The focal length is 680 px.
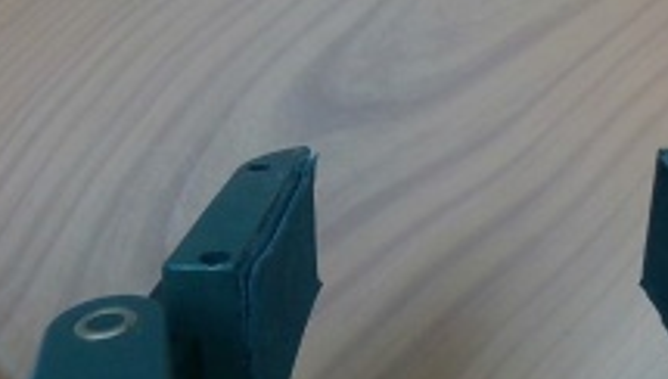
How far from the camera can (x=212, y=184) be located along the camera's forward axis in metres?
0.17

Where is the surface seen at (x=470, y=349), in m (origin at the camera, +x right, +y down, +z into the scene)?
(0.031, 0.036, 0.151)

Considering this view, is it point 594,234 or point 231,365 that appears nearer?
point 231,365

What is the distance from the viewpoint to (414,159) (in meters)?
0.16

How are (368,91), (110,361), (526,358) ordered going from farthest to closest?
(368,91)
(526,358)
(110,361)

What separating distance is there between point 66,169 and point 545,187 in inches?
4.53

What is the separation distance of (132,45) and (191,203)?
4.6 cm

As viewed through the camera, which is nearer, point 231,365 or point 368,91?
point 231,365

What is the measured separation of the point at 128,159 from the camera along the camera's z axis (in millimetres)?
169

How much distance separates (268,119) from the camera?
170 millimetres

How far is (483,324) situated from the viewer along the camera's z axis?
152 mm

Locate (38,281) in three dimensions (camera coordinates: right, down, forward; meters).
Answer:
(-0.066, 0.021, 0.163)

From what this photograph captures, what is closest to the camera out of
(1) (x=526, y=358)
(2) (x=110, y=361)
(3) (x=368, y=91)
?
(2) (x=110, y=361)

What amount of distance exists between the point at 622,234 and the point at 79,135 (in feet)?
0.44

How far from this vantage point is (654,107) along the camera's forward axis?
0.538 ft

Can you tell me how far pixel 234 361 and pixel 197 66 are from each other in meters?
0.11

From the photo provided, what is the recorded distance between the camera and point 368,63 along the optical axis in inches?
6.79

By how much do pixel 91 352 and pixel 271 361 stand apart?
0.072 ft

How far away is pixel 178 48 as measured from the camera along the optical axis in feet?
0.58

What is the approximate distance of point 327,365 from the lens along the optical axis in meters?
0.15

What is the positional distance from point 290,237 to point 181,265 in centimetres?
1.9

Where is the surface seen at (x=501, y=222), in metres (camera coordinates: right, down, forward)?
(0.040, 0.008, 0.159)
